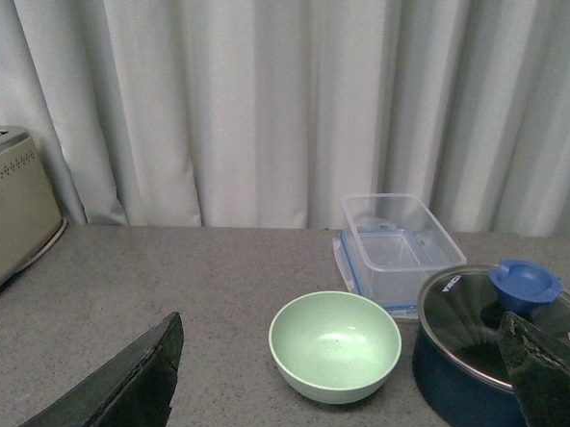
(1) Is 41 centimetres more than the distance from the fingertips to the blue knob?
Solution: yes
(2) How far forward along the gripper's axis does the dark blue pot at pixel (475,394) sit relative to the gripper's fingertips? I need it in cm. No need to be exact. Write numbers in words.
Solution: fourteen centimetres
(3) left or right for the dark blue pot
Solution: right
